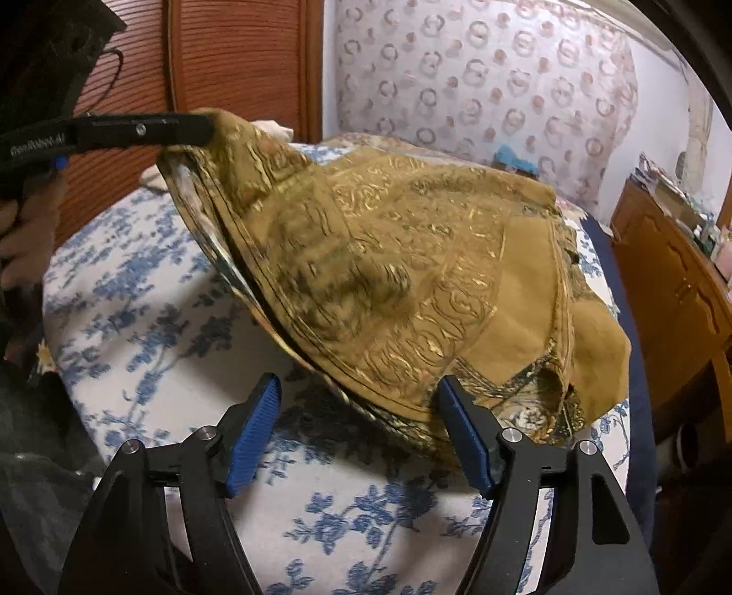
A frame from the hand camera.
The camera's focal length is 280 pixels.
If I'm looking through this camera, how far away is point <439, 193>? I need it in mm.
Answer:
277
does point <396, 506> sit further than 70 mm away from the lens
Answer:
yes
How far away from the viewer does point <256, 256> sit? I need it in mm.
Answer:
104
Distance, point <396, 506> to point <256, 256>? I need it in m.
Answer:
0.117
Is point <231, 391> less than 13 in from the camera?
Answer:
yes
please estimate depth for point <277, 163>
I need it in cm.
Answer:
11.5
